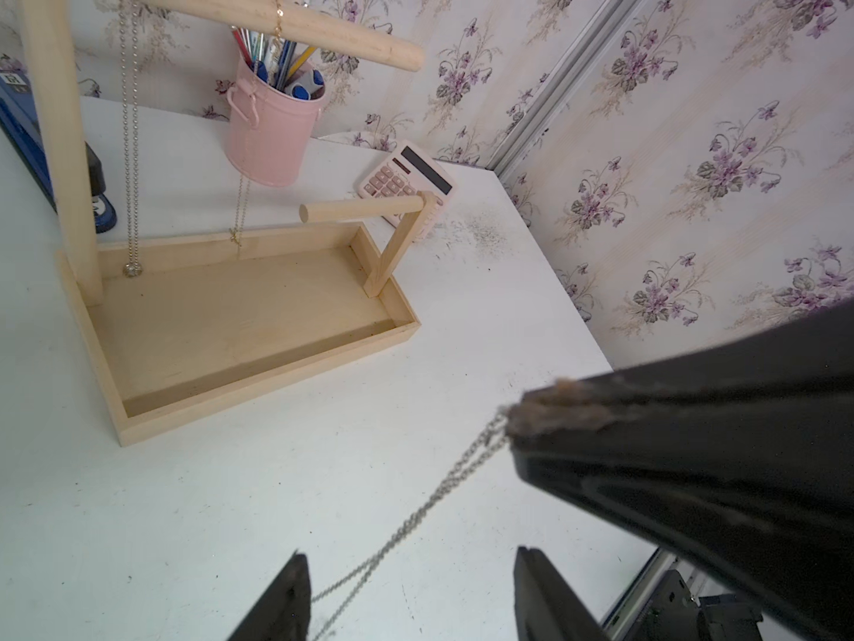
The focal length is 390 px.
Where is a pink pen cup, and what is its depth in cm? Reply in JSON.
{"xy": [272, 123], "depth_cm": 43.4}
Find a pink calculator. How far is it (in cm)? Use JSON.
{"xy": [409, 171], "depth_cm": 63.3}
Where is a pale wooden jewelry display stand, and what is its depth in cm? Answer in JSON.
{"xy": [237, 315], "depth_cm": 39.3}
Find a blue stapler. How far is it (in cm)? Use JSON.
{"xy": [11, 106], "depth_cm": 33.8}
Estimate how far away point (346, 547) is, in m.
0.346
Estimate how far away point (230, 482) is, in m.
0.324
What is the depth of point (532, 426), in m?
0.069
